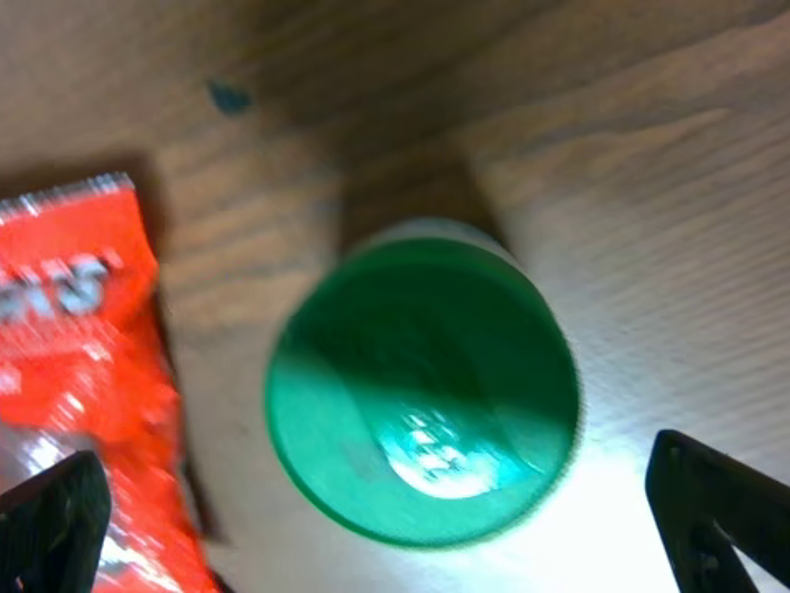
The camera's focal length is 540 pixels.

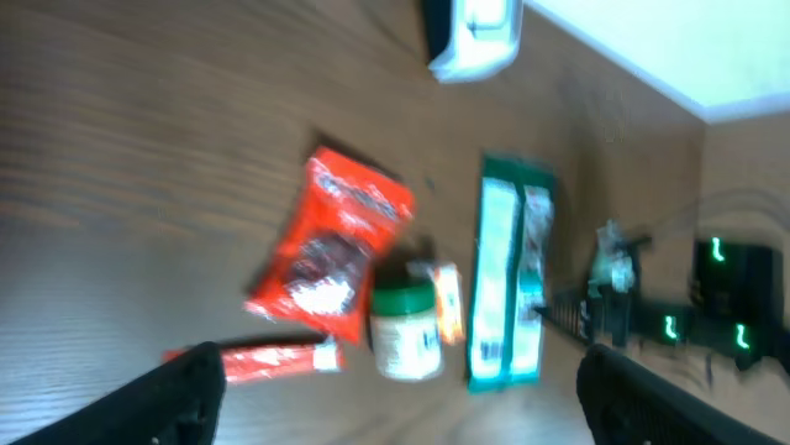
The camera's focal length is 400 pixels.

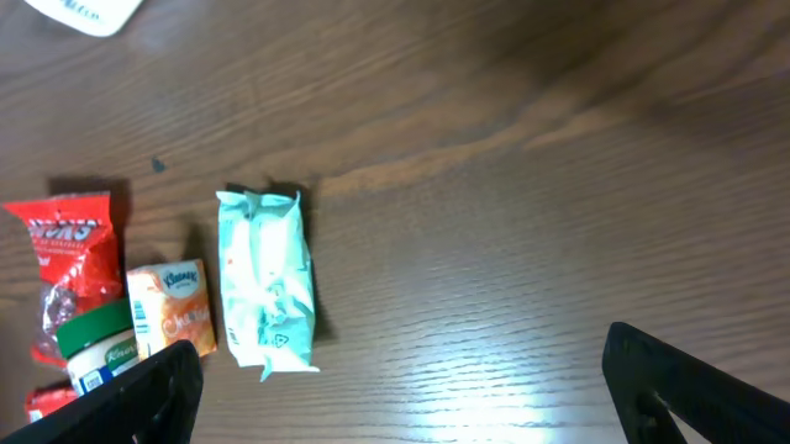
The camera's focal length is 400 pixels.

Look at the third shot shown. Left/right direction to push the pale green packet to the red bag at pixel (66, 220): left.
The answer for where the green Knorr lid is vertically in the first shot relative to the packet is down.
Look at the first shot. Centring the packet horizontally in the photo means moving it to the right.
